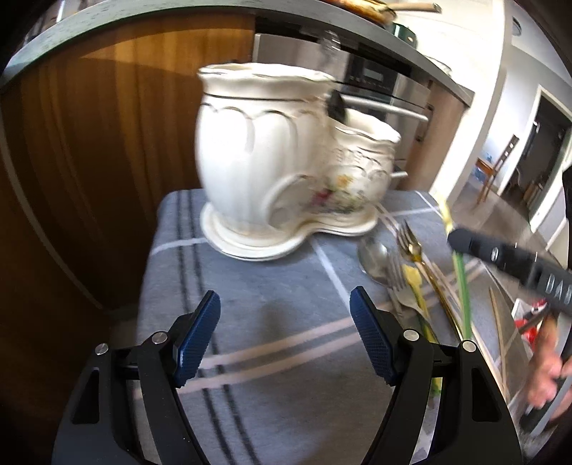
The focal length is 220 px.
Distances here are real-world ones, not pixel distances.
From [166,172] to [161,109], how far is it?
4.52 inches

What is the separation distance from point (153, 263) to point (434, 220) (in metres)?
0.374

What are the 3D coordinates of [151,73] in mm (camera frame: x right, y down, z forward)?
(-197, -237, 208)

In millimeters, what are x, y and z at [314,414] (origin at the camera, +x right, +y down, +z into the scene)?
(19, 119, 111)

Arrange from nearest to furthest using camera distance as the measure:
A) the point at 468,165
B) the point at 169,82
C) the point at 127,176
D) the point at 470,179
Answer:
the point at 169,82 < the point at 127,176 < the point at 468,165 < the point at 470,179

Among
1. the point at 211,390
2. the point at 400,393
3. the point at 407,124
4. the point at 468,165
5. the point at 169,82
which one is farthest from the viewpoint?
the point at 468,165

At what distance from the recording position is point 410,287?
19.3cm

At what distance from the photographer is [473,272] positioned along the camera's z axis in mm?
221

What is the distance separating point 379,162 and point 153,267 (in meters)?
0.217

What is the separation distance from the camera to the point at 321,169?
14.4cm

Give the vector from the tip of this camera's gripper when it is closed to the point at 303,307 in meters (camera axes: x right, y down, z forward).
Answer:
(0.014, 0.023, 0.041)

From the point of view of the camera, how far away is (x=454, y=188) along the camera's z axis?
91.0cm

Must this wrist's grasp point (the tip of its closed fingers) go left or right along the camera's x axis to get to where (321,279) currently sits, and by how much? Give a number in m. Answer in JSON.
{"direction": "right", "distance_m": 0.032}

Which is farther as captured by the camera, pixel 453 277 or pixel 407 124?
pixel 407 124

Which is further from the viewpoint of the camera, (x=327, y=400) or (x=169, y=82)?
(x=169, y=82)

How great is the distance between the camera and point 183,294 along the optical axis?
0.532ft

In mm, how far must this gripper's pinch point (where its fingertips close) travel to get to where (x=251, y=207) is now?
59

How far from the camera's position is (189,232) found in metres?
0.209

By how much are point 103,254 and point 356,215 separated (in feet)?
1.607

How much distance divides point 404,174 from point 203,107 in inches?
27.89

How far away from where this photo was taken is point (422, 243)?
247 mm

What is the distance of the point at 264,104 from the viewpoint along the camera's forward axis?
0.099 metres

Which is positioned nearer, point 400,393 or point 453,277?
point 400,393

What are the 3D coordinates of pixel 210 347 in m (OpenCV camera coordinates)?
(-0.054, 0.079, 0.137)

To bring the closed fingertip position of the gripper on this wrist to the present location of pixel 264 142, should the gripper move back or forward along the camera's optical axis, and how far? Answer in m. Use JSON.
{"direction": "back", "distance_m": 0.020}

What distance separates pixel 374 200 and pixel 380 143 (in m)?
0.055

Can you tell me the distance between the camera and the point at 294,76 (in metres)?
0.089
